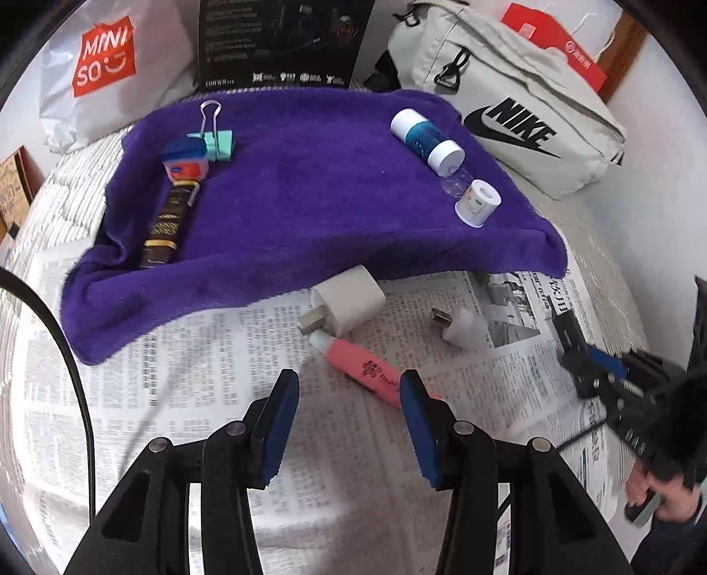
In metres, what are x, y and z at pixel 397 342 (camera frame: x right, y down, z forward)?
(0.028, 0.020, 0.156)

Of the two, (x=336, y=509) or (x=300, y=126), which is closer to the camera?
(x=336, y=509)

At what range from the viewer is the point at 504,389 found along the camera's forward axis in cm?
15.5

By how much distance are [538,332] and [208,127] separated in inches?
13.59

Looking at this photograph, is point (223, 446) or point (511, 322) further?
point (511, 322)

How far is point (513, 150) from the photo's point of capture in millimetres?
265

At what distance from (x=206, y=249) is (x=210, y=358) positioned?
6.7 cm

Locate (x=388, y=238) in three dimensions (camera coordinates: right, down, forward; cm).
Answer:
(2.0, -3.6, 13.6)

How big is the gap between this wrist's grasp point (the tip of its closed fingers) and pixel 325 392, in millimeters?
16

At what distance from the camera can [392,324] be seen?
0.159m

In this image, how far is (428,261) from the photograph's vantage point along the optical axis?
16.1 cm

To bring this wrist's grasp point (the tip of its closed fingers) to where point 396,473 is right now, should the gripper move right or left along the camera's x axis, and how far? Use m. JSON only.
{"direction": "right", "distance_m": 0.025}

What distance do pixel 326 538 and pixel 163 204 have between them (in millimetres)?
227

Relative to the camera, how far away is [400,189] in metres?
0.205

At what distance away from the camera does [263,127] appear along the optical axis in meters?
0.209

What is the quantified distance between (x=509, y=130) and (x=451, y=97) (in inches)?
3.34

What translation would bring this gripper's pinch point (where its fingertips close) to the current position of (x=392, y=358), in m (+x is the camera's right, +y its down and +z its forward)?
(0.025, -0.006, 0.020)

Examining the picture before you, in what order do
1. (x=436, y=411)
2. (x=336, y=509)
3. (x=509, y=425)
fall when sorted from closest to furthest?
(x=436, y=411)
(x=336, y=509)
(x=509, y=425)

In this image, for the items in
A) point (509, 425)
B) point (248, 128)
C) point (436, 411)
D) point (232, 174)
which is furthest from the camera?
point (248, 128)

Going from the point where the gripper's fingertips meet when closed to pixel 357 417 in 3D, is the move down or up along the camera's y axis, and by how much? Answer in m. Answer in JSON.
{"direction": "down", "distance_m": 0.022}

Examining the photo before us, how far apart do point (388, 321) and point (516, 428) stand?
11.5 cm

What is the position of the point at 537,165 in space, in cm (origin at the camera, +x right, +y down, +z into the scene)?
(25.7, -19.4, 26.7)

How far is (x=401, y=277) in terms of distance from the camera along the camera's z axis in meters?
0.173

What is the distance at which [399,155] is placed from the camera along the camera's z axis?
0.228 m

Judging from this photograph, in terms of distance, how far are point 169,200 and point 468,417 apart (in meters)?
0.240

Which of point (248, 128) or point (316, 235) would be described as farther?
point (248, 128)

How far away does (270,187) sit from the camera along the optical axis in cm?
17.8
